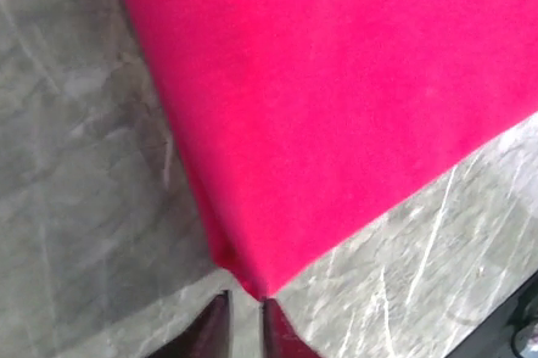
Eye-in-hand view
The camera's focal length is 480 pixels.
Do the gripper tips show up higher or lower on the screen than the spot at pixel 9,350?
The gripper tips are higher in the photo.
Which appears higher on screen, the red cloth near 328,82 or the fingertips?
In the photo, the red cloth near 328,82 appears higher than the fingertips.
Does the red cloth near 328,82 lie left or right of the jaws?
Looks like right.
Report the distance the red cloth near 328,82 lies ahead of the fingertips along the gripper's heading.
It's 4.4 centimeters.
